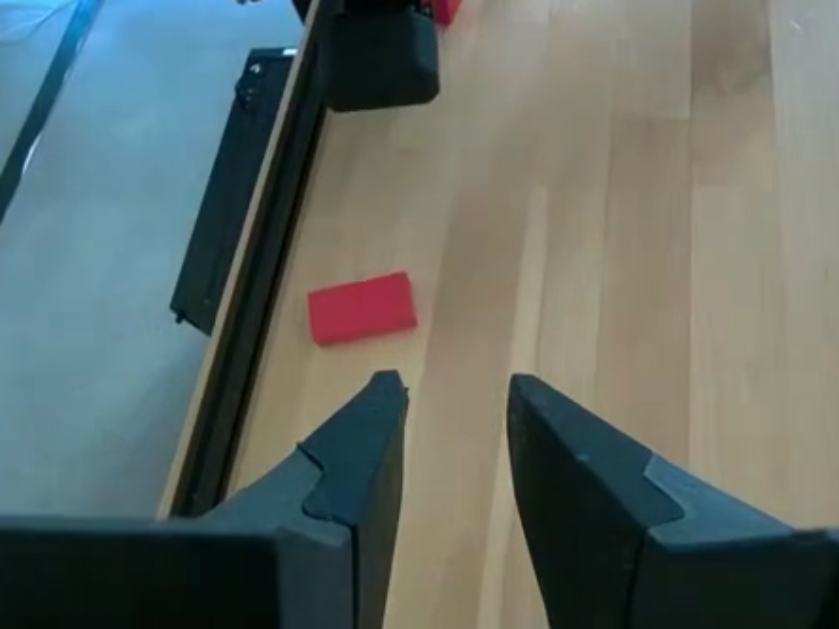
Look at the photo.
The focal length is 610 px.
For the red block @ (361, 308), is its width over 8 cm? no
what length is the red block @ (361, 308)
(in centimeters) about 6.0 cm
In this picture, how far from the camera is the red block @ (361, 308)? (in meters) about 0.357 m
